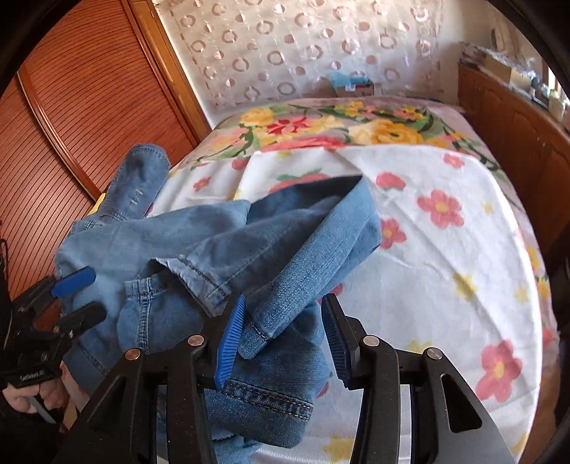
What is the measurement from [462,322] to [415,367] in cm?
15.0

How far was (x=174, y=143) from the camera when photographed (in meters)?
0.85

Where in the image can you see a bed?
[445,271]

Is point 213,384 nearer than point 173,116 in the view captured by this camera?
Yes

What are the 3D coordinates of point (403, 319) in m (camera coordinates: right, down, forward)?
(0.108, 0.064, 0.165)

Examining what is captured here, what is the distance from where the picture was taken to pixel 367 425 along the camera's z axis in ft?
0.13

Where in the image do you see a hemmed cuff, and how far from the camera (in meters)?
(253, 342), 0.117 meters

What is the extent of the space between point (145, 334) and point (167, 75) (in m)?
1.13

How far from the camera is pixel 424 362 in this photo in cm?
6.1

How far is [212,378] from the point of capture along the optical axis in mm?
62

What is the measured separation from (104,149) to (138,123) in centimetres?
19.9

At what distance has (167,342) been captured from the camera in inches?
5.67

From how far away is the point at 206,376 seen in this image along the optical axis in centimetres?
6.2

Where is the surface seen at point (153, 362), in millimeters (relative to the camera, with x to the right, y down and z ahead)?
(-49, 44, 65)

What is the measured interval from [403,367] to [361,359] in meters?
0.02

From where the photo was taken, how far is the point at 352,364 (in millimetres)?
67

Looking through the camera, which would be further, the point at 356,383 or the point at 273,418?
the point at 273,418

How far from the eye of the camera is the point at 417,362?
2.53 inches

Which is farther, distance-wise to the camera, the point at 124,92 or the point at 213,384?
the point at 124,92
